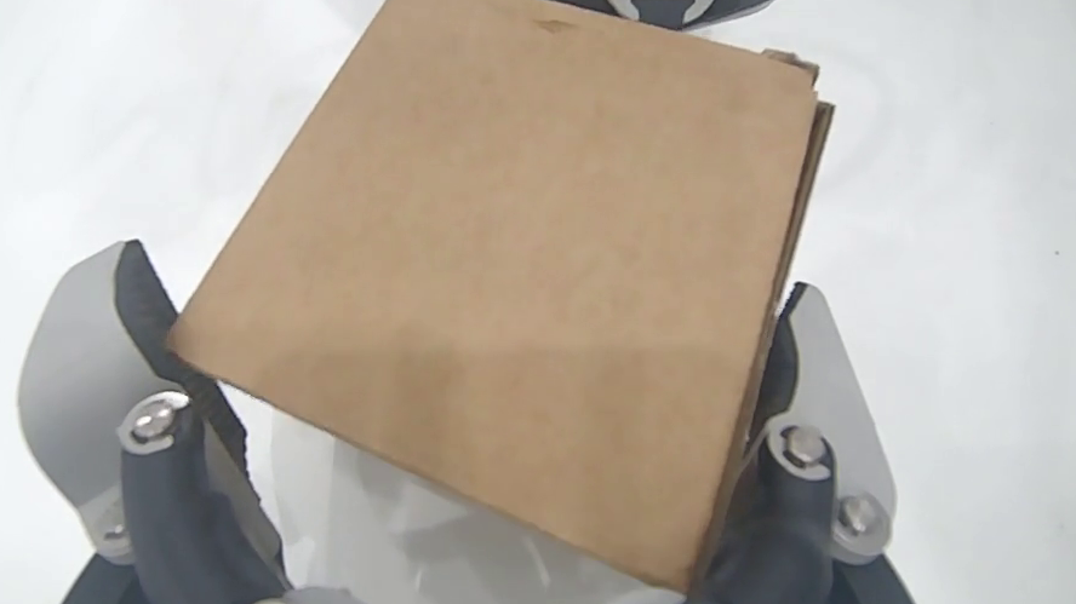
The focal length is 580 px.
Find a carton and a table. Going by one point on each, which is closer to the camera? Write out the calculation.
Carton: at (502, 242), depth ≈ 9.2 cm
Table: at (965, 217), depth ≈ 17.0 cm
Compare the depths: 9.2 < 17.0
Answer: carton
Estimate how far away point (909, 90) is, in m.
0.191
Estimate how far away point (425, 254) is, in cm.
9.0
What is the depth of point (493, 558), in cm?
14.0
